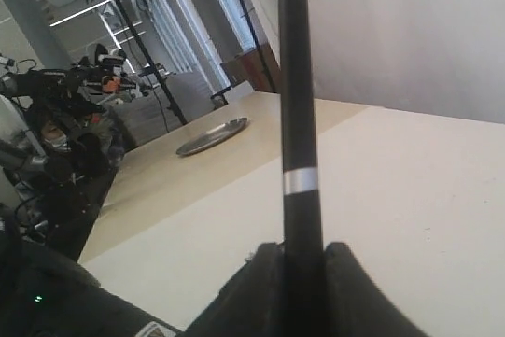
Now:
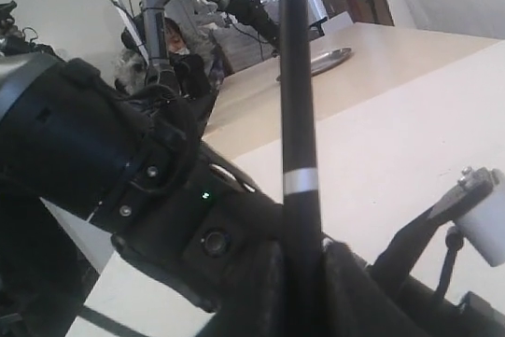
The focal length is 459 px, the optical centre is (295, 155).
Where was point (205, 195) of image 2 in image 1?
[38, 298]
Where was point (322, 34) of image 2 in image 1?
[226, 102]
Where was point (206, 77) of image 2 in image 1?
[104, 155]
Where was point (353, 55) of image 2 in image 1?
[250, 124]
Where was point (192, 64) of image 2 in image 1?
[88, 144]
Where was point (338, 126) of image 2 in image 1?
[230, 196]
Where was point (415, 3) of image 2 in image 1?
hidden
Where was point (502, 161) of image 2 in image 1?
[362, 218]
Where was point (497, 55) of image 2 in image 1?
[366, 120]
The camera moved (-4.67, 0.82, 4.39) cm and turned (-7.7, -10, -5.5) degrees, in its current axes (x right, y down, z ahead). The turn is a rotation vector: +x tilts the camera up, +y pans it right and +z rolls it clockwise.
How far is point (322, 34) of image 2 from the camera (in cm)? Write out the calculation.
In image 1: (226, 102)
Lens distortion: small
With the camera's turn undone = (226, 102) rotated by (7.7, 10, 5.5) degrees = (314, 36)
Parallax in x = 314 - 322 = -8 px, too small to triangulate
Depth ~ 296.7 cm
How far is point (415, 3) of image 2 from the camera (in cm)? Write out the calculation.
In image 1: hidden, so can't triangulate
Depth ~ 174.4 cm
